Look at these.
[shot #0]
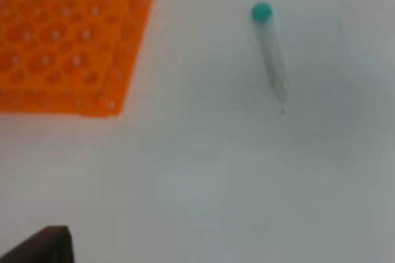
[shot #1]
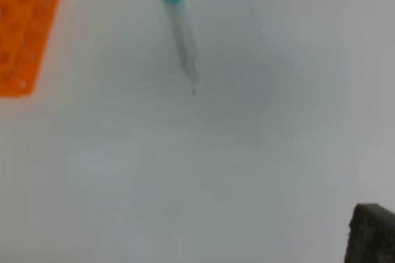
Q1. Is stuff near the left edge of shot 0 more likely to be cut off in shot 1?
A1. Yes.

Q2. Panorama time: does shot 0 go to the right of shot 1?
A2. No.

